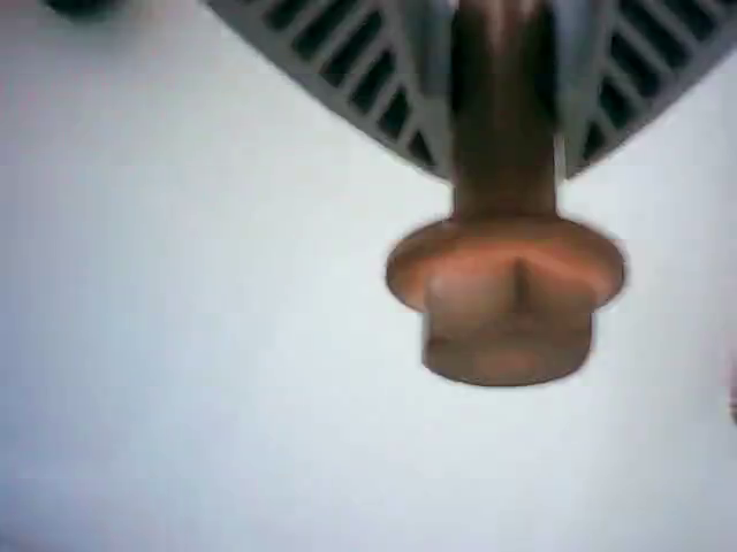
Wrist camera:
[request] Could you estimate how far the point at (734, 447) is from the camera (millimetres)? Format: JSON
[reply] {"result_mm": 192}
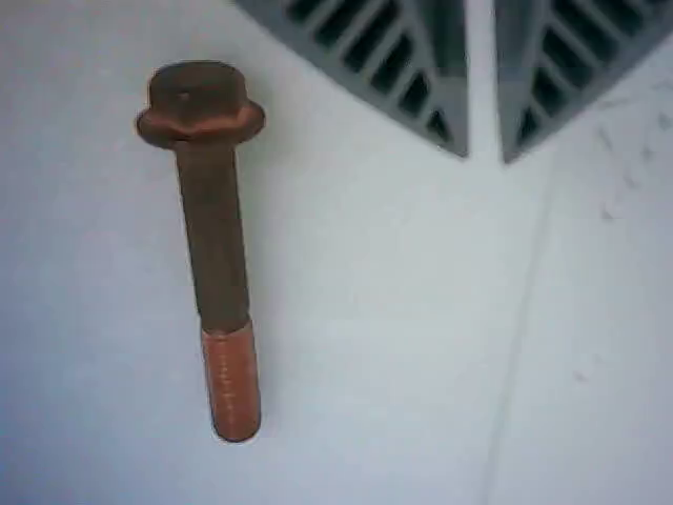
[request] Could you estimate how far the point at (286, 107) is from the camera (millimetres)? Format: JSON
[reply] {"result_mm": 185}
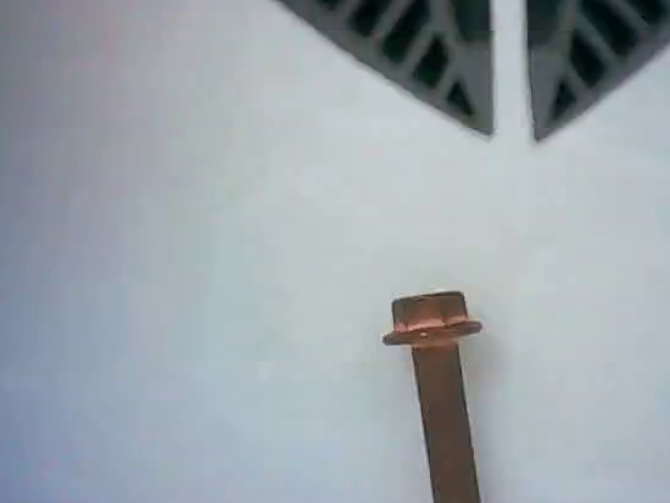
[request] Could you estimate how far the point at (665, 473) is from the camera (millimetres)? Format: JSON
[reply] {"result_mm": 252}
